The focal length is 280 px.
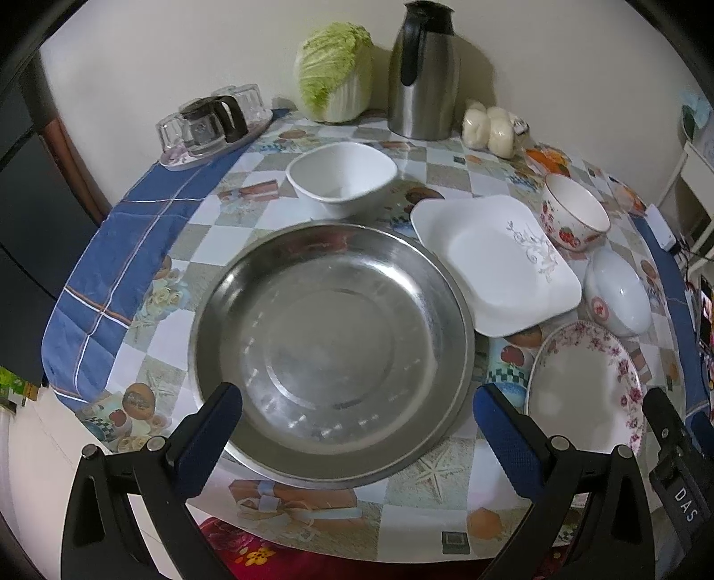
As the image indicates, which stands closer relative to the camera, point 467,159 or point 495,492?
point 495,492

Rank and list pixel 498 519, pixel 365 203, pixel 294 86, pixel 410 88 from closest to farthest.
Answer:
pixel 498 519, pixel 365 203, pixel 410 88, pixel 294 86

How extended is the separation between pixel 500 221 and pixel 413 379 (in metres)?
0.221

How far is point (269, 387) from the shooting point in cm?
21.4

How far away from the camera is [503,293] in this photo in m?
0.249

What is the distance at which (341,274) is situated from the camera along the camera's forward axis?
268mm

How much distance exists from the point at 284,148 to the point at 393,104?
210 mm

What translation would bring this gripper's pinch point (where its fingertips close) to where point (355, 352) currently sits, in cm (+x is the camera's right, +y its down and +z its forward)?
(0.1, 0.4, 9.8)

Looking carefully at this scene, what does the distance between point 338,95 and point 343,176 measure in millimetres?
209

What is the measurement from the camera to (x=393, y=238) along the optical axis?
25.0cm

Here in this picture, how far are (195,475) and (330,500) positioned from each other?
13.9 cm

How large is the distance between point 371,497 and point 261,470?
0.081 metres

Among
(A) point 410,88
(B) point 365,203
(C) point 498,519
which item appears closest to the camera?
(C) point 498,519

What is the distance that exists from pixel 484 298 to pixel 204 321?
26.0cm

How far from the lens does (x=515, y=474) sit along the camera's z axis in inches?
2.61

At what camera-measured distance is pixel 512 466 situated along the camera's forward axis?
6.9 centimetres

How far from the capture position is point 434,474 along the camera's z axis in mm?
176

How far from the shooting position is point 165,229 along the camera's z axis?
318mm

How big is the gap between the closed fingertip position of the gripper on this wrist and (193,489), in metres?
0.090

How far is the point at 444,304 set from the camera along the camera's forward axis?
223 mm

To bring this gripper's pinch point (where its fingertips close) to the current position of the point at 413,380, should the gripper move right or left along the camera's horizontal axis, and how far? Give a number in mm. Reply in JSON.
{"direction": "right", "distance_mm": 48}

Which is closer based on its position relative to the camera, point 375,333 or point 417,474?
point 417,474

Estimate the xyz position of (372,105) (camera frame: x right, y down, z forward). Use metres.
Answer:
(0.039, -0.447, 0.491)

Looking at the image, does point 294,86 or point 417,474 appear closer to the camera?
point 417,474

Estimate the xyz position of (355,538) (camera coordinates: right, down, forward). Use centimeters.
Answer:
(0.0, 16.5, 14.3)

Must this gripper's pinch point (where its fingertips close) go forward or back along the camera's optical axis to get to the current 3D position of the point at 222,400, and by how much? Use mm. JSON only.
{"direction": "back", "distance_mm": 42}

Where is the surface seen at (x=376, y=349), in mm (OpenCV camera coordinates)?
(18, 36, 229)
